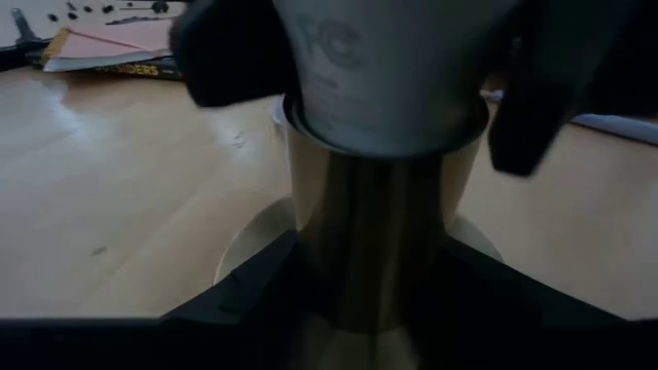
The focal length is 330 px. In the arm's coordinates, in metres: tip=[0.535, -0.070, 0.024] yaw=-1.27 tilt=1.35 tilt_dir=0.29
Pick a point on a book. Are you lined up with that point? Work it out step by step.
Book: at (87, 46)
Where the gripper would land if lowered vertically: (356, 293)
Gap right in the image ≈ -0.263 m
Gap up in the image ≈ 0.284 m
Image right, in the arm's axes = (cos(yaw), sin(yaw)) = (cos(-1.27), sin(-1.27)) = (0.296, -0.955)
Image up, in the arm's axes = (-sin(yaw), cos(yaw)) = (0.955, 0.296)
Move = gap right × image right + gap up × image up = -0.263 × (0.296, -0.955) + 0.284 × (0.955, 0.296) = (0.193, 0.335) m
Target = tip + move = (0.535, -0.070) + (0.193, 0.335) = (0.728, 0.265) m
Length of the move = √(0.193² + 0.335²) = 0.387 m
Lined up (within 0.02 m)? 0.387 ≥ 0.02, so no
